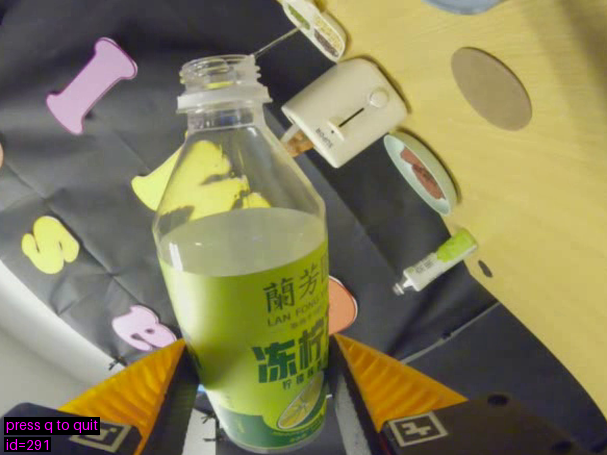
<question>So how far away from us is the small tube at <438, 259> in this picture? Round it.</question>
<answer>27 inches.</answer>
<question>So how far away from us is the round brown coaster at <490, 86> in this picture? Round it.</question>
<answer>12 inches or so.</answer>
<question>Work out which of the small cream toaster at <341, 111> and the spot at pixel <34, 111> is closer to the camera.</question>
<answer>The small cream toaster at <341, 111>, it seems.</answer>
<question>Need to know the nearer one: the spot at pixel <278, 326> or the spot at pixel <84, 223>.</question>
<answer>The spot at pixel <278, 326> is closer.</answer>
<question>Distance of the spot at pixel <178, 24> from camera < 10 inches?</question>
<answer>no</answer>
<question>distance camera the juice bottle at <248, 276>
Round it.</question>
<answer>Roughly 4 inches.</answer>
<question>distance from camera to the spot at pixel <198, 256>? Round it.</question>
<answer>It's roughly 4 inches from the lens.</answer>
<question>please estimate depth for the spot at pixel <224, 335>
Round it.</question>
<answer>It's 4 inches away.</answer>
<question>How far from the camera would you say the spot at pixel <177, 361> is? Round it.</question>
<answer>That's 4 inches.</answer>
